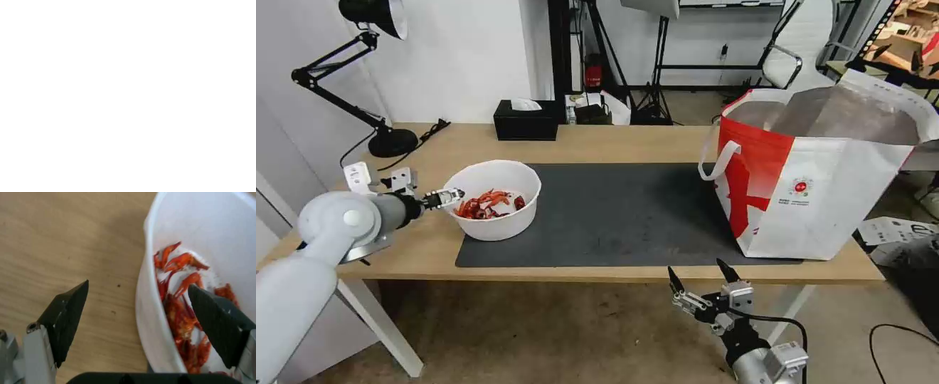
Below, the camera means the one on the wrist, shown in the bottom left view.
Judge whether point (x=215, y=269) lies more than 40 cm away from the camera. No
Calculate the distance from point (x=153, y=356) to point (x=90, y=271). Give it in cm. About 12 cm
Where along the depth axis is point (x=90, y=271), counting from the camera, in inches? About 7 in
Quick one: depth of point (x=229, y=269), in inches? About 8 in
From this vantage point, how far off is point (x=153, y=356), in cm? About 14 cm
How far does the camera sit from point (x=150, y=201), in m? About 0.26 m
